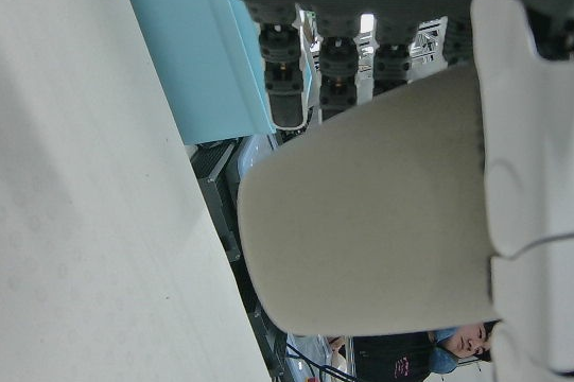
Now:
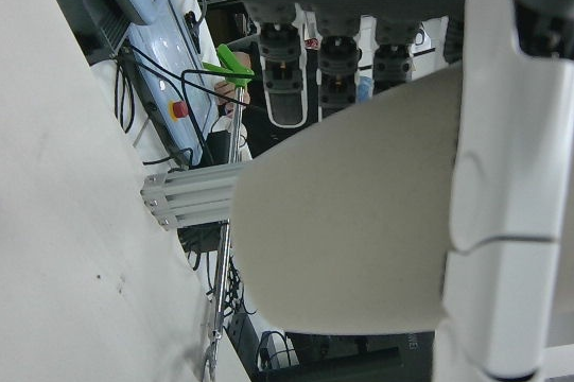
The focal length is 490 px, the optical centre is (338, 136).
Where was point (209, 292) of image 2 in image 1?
out of view
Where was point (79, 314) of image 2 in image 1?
out of view
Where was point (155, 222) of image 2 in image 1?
out of view
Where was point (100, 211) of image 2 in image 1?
out of view
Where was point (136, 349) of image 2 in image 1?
out of view
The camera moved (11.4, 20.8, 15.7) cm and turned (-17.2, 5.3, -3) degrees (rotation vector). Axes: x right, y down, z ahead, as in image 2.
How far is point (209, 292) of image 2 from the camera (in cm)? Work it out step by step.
Match in image 1: out of view, so can't triangulate
Depth ~ 80.1 cm
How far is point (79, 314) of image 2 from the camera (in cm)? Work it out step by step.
Match in image 1: out of view, so can't triangulate
Depth ~ 41.4 cm
